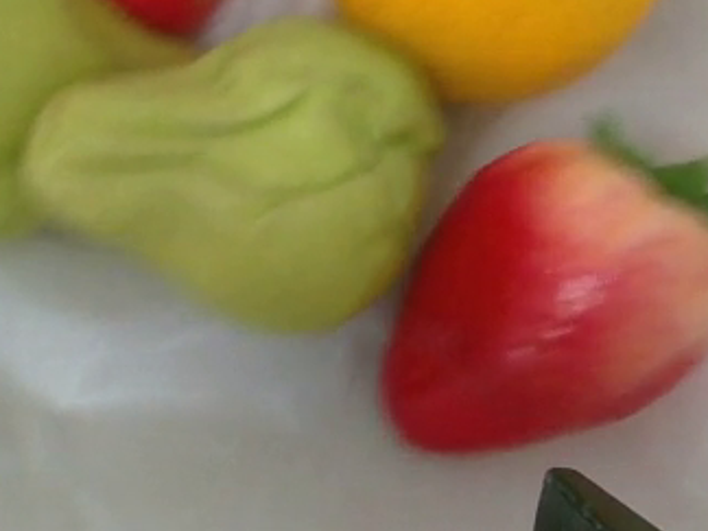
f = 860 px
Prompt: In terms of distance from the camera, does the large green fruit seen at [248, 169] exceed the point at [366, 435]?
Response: no

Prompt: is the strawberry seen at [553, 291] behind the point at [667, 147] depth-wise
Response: no

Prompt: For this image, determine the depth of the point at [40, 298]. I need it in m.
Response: approx. 0.209 metres

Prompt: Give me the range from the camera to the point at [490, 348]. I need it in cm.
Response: approx. 18.2 centimetres

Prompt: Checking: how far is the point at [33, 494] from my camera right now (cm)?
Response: approx. 19.9 centimetres

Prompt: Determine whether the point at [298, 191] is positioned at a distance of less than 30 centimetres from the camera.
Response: yes

